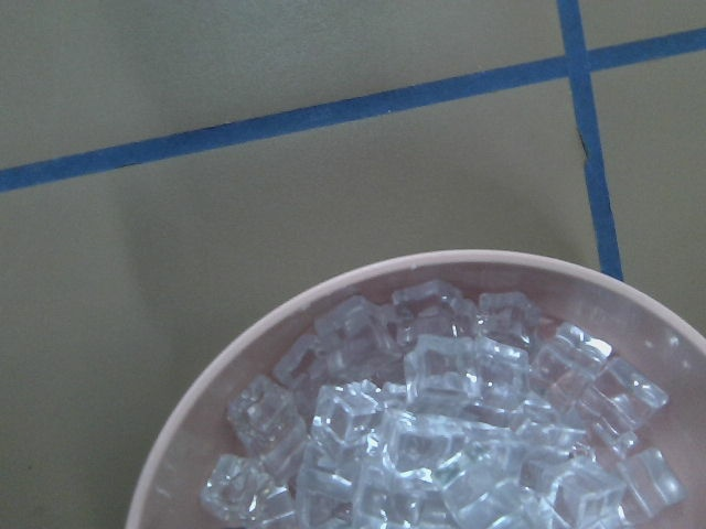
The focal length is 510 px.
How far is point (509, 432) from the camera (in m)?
0.189
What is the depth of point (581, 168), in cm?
23.8
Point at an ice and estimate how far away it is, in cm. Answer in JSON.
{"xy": [263, 416], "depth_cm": 19.2}
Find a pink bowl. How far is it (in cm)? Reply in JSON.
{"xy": [616, 313], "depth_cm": 16.2}
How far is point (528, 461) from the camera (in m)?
0.191
